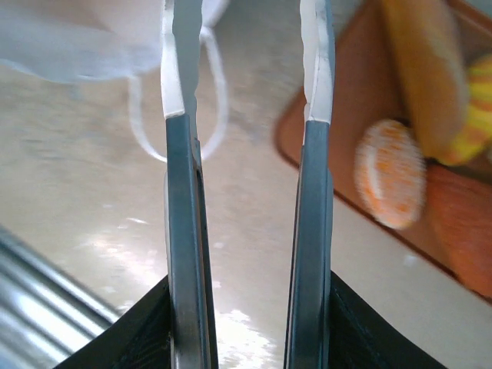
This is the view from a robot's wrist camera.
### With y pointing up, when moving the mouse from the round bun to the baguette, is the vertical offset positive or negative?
Positive.

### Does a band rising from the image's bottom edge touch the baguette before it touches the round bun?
No.

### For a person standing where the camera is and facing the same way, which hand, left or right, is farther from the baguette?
Left.

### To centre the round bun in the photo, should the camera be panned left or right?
Right.

